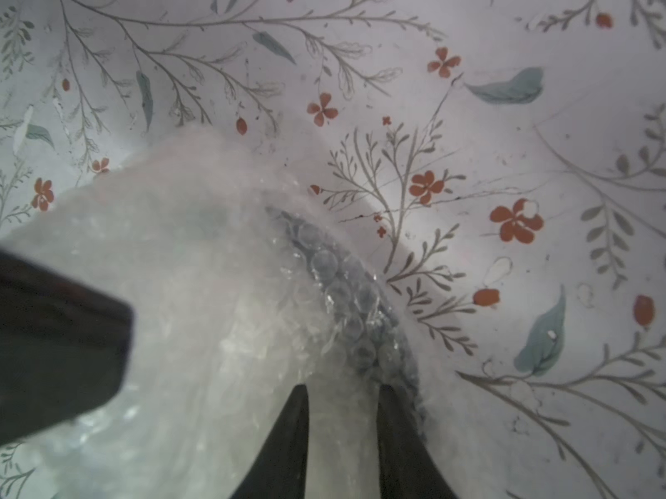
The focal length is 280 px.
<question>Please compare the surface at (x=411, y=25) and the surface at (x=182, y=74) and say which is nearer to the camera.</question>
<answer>surface at (x=411, y=25)</answer>
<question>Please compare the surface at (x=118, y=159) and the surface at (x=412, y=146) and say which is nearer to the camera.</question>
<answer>surface at (x=412, y=146)</answer>
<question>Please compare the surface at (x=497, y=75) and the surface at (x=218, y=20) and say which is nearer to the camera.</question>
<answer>surface at (x=497, y=75)</answer>
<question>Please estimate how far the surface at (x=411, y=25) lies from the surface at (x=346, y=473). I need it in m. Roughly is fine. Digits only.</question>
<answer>0.18</answer>
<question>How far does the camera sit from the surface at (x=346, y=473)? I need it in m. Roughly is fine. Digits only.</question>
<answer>0.11</answer>
